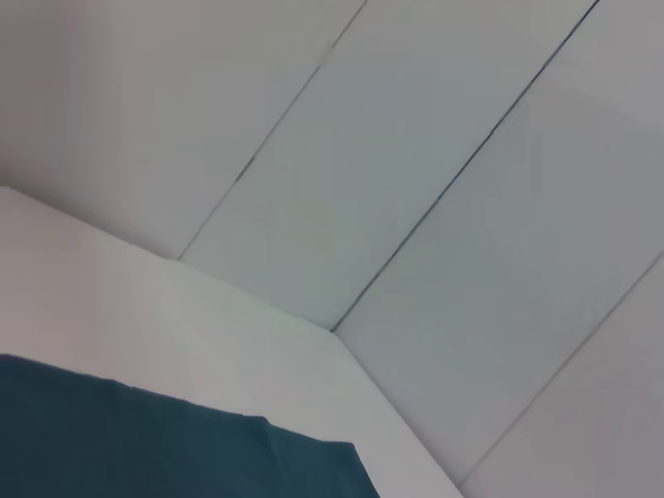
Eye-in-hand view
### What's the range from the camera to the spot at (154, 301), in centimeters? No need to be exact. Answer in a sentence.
The spot at (154, 301) sits 80 cm from the camera.

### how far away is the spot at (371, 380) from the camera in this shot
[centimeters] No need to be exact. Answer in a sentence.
From where the picture was taken, the spot at (371, 380) is about 115 cm away.

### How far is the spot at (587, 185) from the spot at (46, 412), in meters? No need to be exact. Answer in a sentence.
The distance of the spot at (587, 185) from the spot at (46, 412) is about 0.86 m.

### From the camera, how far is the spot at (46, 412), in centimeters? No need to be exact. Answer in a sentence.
Relative to the camera, the spot at (46, 412) sits at a depth of 48 cm.

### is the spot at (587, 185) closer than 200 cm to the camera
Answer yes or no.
yes

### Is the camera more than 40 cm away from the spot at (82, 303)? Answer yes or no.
yes

